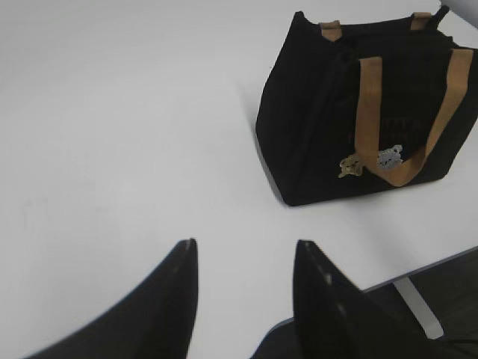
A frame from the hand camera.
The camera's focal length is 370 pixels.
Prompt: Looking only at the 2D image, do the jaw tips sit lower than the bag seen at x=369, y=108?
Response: Yes.

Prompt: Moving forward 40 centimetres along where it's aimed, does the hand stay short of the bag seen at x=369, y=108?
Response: No.

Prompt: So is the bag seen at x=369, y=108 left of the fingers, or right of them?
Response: right

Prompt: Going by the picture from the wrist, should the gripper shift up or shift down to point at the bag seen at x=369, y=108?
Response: up

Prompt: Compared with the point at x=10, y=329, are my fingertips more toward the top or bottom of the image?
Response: Top.

